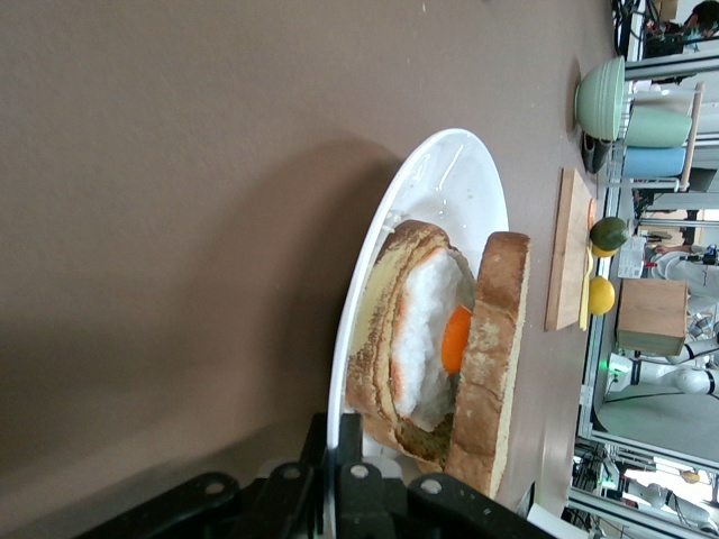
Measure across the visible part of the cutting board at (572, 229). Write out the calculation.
Actual size ≈ 23.9 cm
Opposite edges: (562, 327), (578, 174)
Size in pixels = √((578 - 562)² + (327 - 174)²) = 154 px
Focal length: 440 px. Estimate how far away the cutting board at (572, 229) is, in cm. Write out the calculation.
Depth = focal length × actual size / size in pixels = 440 × 23.9 / 154 = 68.3 cm
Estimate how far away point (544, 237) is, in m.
0.575
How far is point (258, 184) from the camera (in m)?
0.155
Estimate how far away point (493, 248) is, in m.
0.195
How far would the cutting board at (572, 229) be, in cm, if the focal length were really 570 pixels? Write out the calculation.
Depth = focal length × actual size / size in pixels = 570 × 23.9 / 154 = 88.5 cm
